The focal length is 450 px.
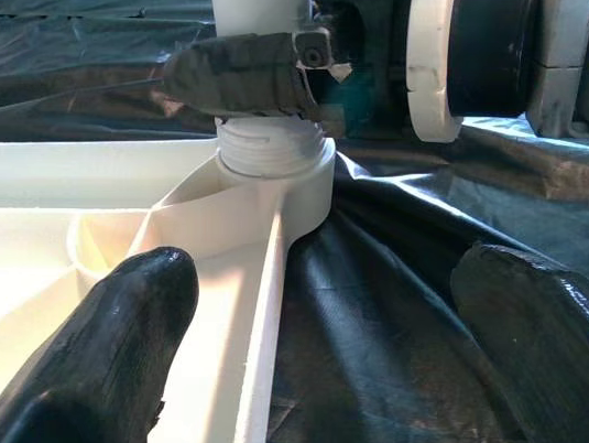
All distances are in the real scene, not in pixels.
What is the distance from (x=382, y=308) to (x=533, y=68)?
0.098 metres

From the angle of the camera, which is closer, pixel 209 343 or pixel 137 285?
pixel 137 285

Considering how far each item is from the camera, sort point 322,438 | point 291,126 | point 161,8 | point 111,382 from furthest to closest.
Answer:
point 161,8
point 291,126
point 322,438
point 111,382

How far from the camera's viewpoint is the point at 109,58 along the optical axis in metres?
0.351

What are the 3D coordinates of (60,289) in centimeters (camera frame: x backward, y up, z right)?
(-17.0, -2.6, -9.0)

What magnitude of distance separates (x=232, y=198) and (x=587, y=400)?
148 millimetres

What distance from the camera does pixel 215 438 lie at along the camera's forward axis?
0.450 ft

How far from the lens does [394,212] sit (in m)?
0.212

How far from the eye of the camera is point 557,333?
0.224ft

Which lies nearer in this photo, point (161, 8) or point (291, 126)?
point (291, 126)

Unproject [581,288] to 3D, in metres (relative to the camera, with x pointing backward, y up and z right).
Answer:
(-0.070, -0.011, 0.046)

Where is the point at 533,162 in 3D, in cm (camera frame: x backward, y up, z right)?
(-23.0, 3.0, 12.4)

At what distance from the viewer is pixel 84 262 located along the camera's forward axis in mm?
177

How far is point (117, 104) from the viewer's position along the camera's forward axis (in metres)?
0.292

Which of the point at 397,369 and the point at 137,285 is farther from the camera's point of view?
the point at 397,369

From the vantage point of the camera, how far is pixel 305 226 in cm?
20.4

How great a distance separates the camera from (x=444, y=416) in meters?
0.141

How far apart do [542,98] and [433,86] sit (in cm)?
2.8

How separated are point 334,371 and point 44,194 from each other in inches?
6.39

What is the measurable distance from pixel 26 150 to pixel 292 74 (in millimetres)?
143

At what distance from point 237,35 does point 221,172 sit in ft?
0.196

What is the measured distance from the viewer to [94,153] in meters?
0.208

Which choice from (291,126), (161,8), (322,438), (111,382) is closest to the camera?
(111,382)
